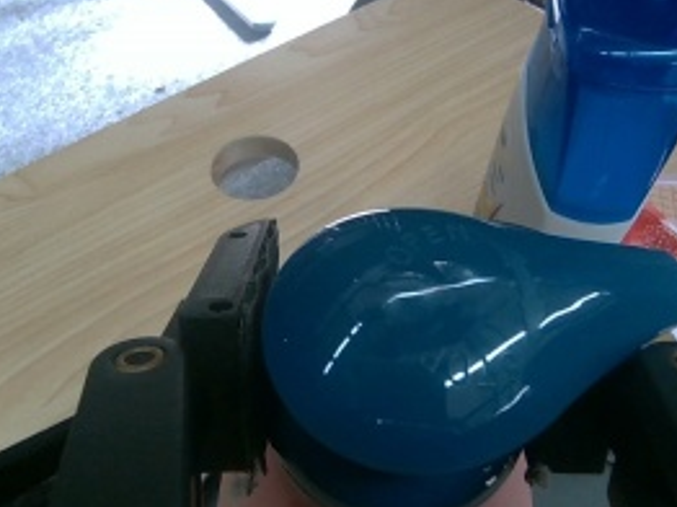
[INFO] the teal-capped bottle at (x=453, y=340)_width: 49 mm
